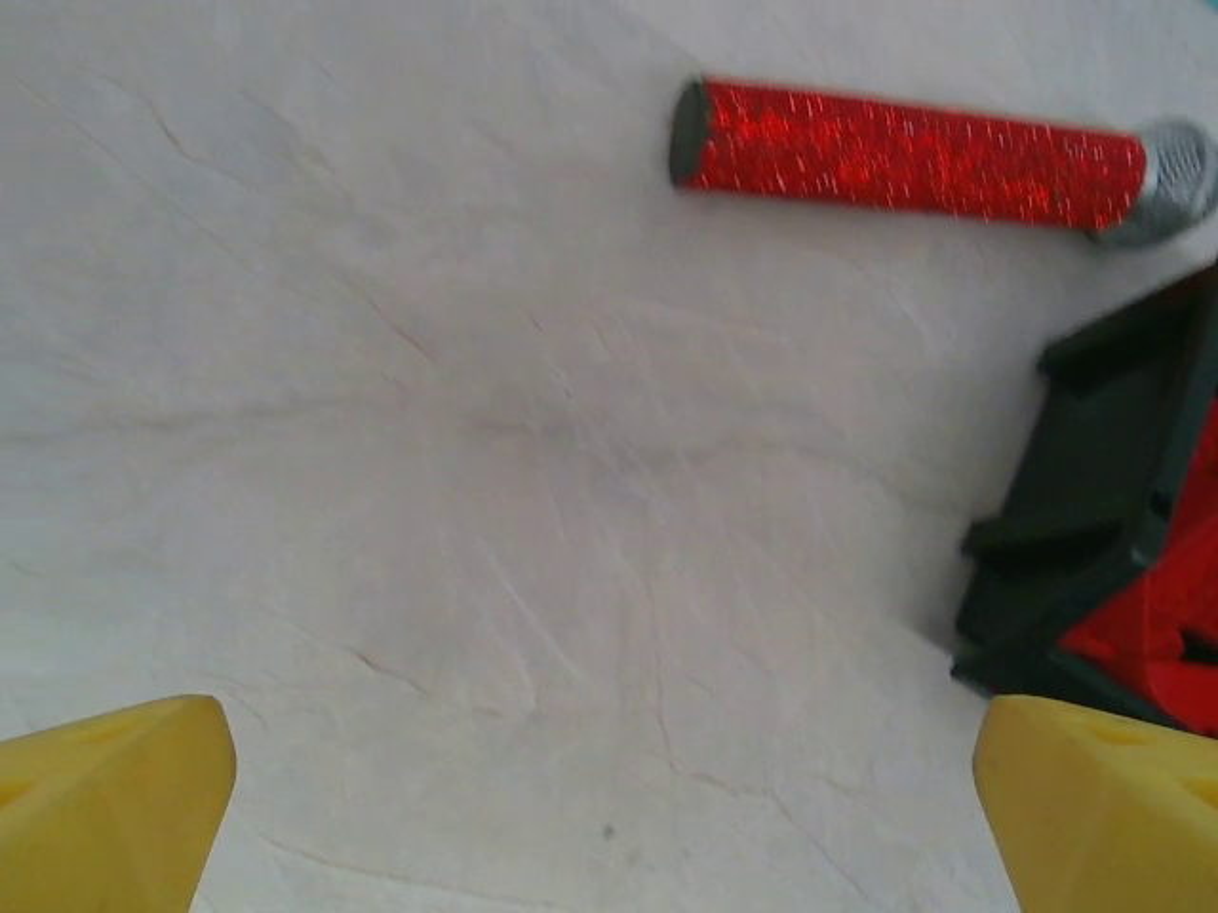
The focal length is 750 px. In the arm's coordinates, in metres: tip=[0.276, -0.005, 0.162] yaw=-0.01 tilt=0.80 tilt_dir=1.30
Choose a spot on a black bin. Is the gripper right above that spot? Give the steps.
Black bin: pixel (1095, 514)
Spot straight below the gripper: (477, 718)
Error right in the image ≈ 0.170 m
Error up in the image ≈ 0.056 m
Image right, in the arm's axes = (cos(yaw), sin(yaw)) = (cos(-0.01), sin(-0.01)) = (1.000, -0.010)
Image up, in the arm's axes = (-sin(yaw), cos(yaw)) = (0.010, 1.000)
Move = error right × image right + error up × image up = 0.170 × (1.000, -0.010) + 0.056 × (0.010, 1.000) = (0.171, 0.054) m
New position = tip + move = (0.276, -0.005) + (0.171, 0.054) = (0.447, 0.049) m
Distance to move = √(0.171² + 0.054²) = 0.179 m
Lined up (within 0.02 m)? 0.179 ≥ 0.02, so no
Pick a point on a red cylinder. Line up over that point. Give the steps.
Red cylinder: pixel (914, 156)
Spot straight below the gripper: (477, 718)
Error right in the image ≈ 0.144 m
Error up in the image ≈ 0.192 m
Image right, in the arm's axes = (cos(yaw), sin(yaw)) = (cos(-0.01), sin(-0.01)) = (1.000, -0.010)
Image up, in the arm's axes = (-sin(yaw), cos(yaw)) = (0.010, 1.000)
Move = error right × image right + error up × image up = 0.144 × (1.000, -0.010) + 0.192 × (0.010, 1.000) = (0.146, 0.191) m
New position = tip + move = (0.276, -0.005) + (0.146, 0.191) = (0.422, 0.186) m
Distance to move = √(0.146² + 0.191²) = 0.240 m
Lined up before the move (within 0.02 m)? 0.240 ≥ 0.02, so no
